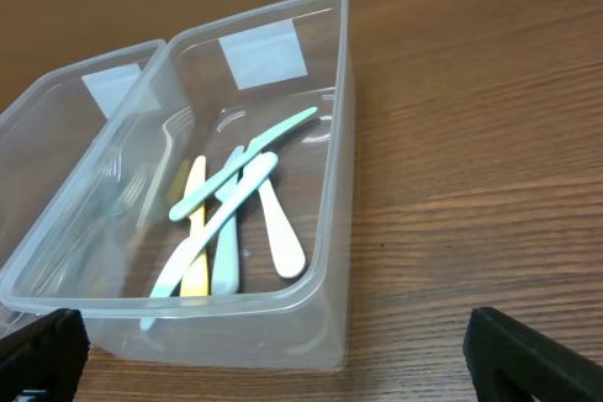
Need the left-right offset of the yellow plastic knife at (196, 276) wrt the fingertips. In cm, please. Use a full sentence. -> The arm's lateral step to align the jaws with the yellow plastic knife at (196, 276) is 5.6 centimetres left.
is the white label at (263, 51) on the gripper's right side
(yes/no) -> no
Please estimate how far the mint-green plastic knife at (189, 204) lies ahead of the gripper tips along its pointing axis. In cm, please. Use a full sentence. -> The forward distance from the fingertips along the gripper's axis to the mint-green plastic knife at (189, 204) is 24.3 centimetres.
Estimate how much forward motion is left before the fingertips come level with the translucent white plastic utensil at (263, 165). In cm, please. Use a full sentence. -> To be level with the translucent white plastic utensil at (263, 165), the gripper must still advance 24.9 centimetres.
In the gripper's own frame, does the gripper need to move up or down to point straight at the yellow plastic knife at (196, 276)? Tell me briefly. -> You'd move down.
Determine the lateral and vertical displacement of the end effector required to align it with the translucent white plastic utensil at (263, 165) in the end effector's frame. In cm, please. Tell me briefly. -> Shift 0.9 centimetres left and 6.3 centimetres down.
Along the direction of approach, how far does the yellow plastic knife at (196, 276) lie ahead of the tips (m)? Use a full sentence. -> The gripper's remaining advance to be level with the yellow plastic knife at (196, 276) is 0.167 metres.
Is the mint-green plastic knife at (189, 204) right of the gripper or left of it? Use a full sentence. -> To bring the tool in line with the mint-green plastic knife at (189, 204), nudge it left.
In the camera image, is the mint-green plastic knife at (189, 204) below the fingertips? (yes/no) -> No.
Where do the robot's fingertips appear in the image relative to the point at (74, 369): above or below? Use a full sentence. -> In the image, the robot's fingertips are above the point at (74, 369).
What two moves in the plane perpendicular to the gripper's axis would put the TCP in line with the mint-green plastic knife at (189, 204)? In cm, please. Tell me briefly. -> Go 7.5 centimetres left and 9.8 centimetres down.
